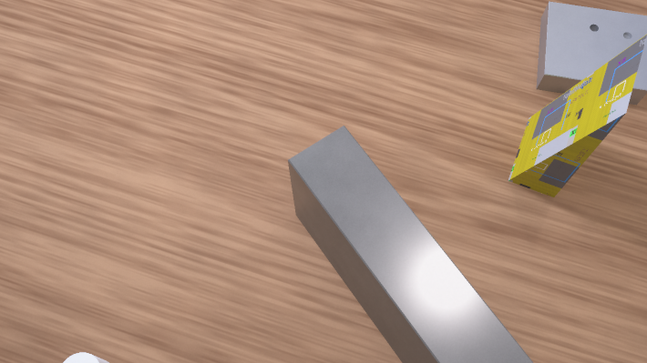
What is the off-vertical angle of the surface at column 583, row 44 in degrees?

Roughly 90°.

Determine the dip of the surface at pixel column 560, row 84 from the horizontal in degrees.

Roughly 90°.

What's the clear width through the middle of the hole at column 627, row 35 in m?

Roughly 0.007 m.

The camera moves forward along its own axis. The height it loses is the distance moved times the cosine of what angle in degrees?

Roughly 24°.

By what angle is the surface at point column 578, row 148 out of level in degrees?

Roughly 90°.

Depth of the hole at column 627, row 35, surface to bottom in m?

Roughly 0.003 m.

